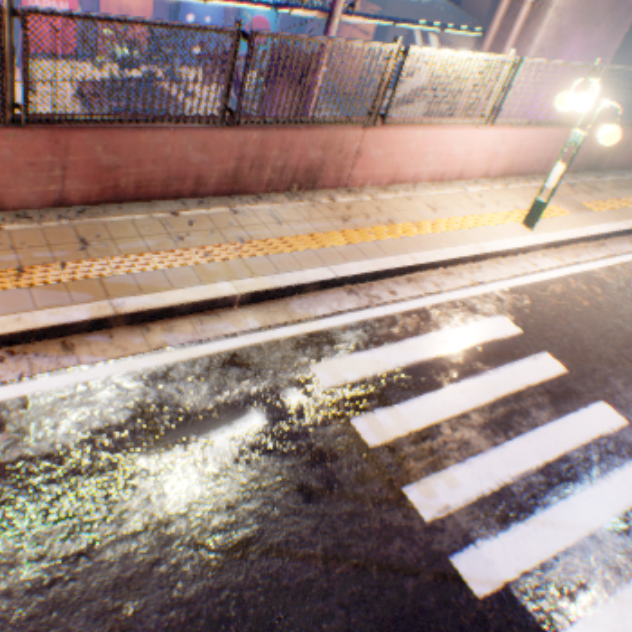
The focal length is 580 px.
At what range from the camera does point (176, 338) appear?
583 centimetres

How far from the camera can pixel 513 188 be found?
11.1 metres

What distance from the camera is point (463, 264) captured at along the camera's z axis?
28.2 feet

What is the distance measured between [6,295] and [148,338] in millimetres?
1414

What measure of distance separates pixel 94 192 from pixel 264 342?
2.82 metres

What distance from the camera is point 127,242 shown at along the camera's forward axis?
21.3 ft

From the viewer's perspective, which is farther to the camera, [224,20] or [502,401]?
[224,20]

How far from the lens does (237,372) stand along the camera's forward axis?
18.8 ft

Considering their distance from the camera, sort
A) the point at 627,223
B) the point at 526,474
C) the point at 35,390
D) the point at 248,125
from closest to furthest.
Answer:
the point at 35,390 < the point at 526,474 < the point at 248,125 < the point at 627,223

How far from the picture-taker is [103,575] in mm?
3940

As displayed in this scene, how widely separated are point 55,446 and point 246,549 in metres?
1.71

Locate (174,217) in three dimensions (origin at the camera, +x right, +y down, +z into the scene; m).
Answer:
(-1.83, -1.27, 7.19)

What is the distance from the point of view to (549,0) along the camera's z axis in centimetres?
1153

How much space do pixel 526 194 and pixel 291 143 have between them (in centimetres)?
529

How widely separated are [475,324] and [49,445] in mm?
5214

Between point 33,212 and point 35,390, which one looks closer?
point 35,390

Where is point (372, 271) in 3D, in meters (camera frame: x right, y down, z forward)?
(0.70, -0.59, 7.48)

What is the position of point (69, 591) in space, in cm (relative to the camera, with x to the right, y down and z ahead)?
(-163, 180, 380)

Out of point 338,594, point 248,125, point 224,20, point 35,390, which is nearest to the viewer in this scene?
point 338,594

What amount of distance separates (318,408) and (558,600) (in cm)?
244

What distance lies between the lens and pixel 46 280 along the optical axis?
5629 millimetres

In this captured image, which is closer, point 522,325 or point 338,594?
point 338,594

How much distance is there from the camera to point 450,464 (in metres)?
5.61
